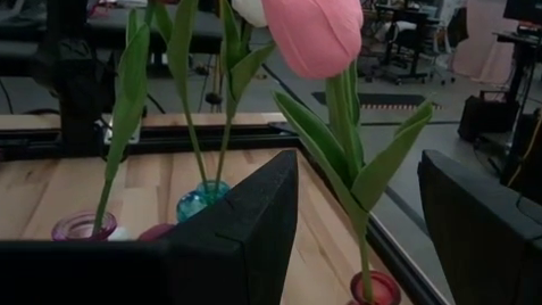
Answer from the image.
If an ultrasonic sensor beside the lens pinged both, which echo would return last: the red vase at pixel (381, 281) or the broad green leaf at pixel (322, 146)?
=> the red vase
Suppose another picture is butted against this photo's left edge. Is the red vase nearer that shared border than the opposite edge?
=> no
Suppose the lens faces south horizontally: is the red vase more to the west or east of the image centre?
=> west
